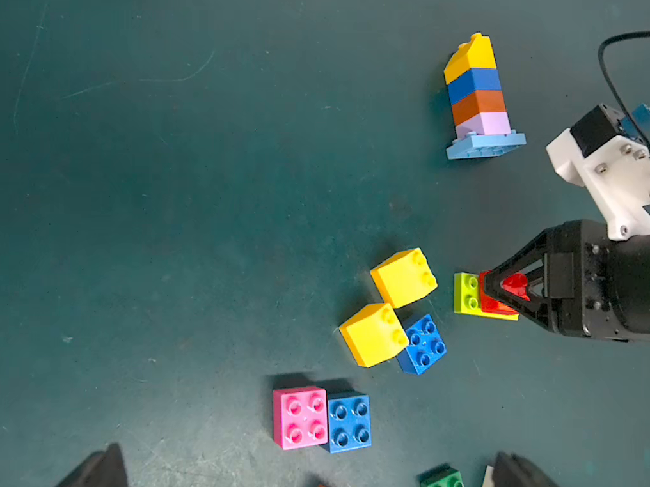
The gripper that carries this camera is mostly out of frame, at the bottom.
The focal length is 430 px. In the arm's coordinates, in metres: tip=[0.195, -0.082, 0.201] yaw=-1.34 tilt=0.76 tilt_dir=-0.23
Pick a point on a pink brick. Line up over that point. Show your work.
Pink brick: pixel (301, 413)
Going straight down, the gripper lands at: (191, 384)
Offset right in the picture ≈ 0.068 m
Offset up in the picture ≈ -0.018 m
Picture right, in the arm's axes = (cos(yaw), sin(yaw)) = (cos(-1.34), sin(-1.34)) = (0.229, -0.973)
Picture up, in the arm's axes = (-sin(yaw), cos(yaw)) = (0.973, 0.229)
Move = offset right × picture right + offset up × picture up = 0.068 × (0.229, -0.973) + (-0.018) × (0.973, 0.229) = (-0.002, -0.070) m
New position = tip + move = (0.195, -0.082) + (-0.002, -0.070) = (0.193, -0.152) m
Distance to move = √((-0.002)² + (-0.070)²) = 0.070 m
Lined up before the move (within 0.02 m)? 0.070 ≥ 0.02, so no
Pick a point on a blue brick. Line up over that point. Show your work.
Blue brick: pixel (425, 352)
Going straight down, the gripper lands at: (191, 384)
Offset right in the picture ≈ 0.163 m
Offset up in the picture ≈ 0.016 m
Picture right, in the arm's axes = (cos(yaw), sin(yaw)) = (cos(-1.34), sin(-1.34)) = (0.229, -0.973)
Picture up, in the arm's axes = (-sin(yaw), cos(yaw)) = (0.973, 0.229)
Move = offset right × picture right + offset up × picture up = 0.163 × (0.229, -0.973) + 0.016 × (0.973, 0.229) = (0.053, -0.155) m
New position = tip + move = (0.195, -0.082) + (0.053, -0.155) = (0.248, -0.237) m
Distance to move = √(0.053² + (-0.155)²) = 0.164 m
Lined up before the move (within 0.02 m)? 0.164 ≥ 0.02, so no
